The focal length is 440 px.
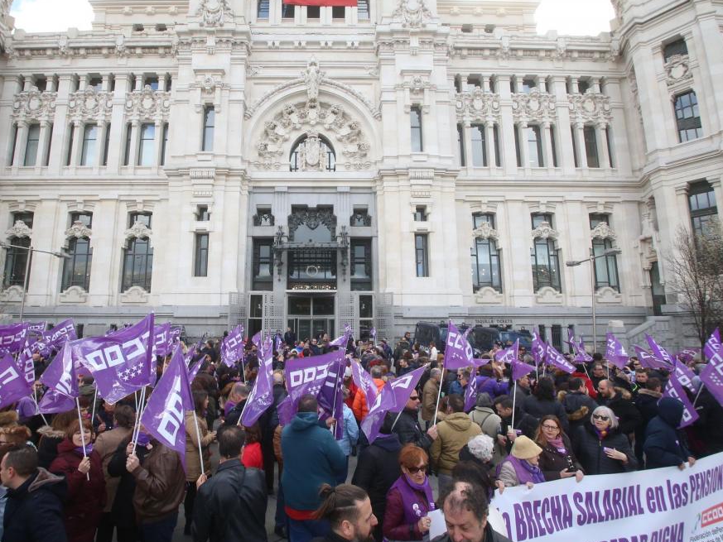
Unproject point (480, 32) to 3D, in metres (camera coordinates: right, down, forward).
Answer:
(9.93, -20.28, 37.96)

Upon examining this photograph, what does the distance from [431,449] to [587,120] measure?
35405mm

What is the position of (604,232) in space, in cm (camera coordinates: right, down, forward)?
(1722, -283, 3314)

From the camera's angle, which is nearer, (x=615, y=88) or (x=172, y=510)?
(x=172, y=510)

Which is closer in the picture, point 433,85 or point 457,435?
point 457,435

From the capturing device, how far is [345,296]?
29.1m

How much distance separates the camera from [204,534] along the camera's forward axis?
3.98 meters

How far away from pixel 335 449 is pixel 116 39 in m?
37.5

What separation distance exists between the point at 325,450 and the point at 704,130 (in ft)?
110

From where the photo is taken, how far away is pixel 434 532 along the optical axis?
14.1 ft

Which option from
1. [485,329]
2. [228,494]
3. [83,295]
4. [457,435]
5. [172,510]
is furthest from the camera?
[83,295]

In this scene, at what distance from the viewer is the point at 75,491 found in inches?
183

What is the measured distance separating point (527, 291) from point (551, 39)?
19723 mm

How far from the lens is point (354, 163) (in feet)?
103

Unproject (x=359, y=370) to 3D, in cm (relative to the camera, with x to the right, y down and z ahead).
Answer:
(-7, 194, 872)

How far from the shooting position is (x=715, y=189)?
2828cm

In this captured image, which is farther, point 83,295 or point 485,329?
point 83,295

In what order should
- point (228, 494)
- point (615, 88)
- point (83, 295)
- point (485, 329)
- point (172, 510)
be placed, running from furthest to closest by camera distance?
point (615, 88) → point (83, 295) → point (485, 329) → point (172, 510) → point (228, 494)

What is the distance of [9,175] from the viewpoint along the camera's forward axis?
1167 inches

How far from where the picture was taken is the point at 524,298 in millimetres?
31563

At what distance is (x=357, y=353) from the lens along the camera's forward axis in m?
19.1

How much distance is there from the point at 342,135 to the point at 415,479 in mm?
29765

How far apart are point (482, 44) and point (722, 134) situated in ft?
53.4
